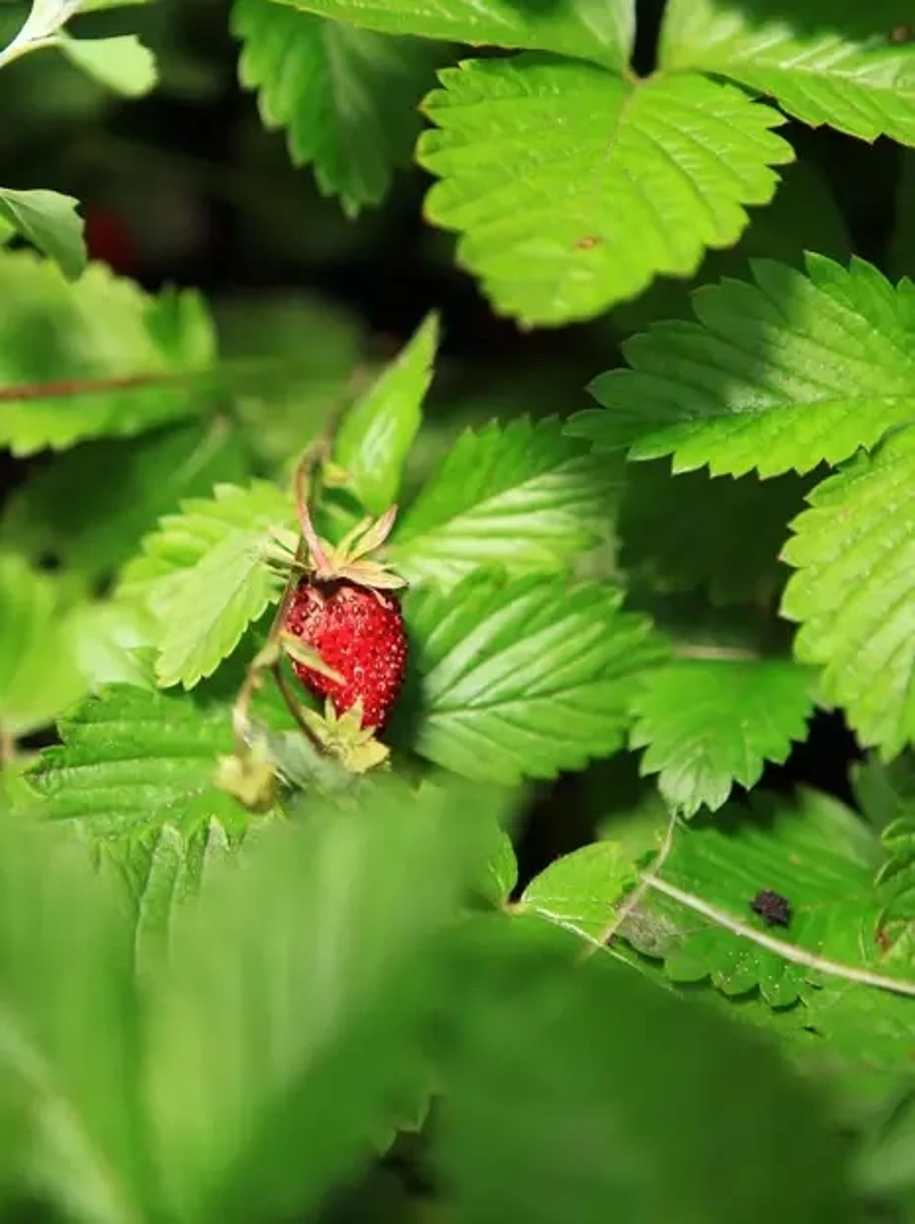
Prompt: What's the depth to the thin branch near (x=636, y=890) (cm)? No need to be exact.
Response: 20

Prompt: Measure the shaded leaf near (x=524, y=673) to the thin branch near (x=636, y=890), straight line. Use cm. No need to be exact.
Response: 3

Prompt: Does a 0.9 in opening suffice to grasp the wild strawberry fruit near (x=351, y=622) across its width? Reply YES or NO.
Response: YES

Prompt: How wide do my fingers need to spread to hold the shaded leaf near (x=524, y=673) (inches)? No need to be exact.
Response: 1

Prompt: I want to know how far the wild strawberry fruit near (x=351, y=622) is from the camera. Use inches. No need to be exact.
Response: 8

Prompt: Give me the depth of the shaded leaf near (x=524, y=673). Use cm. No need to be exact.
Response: 22

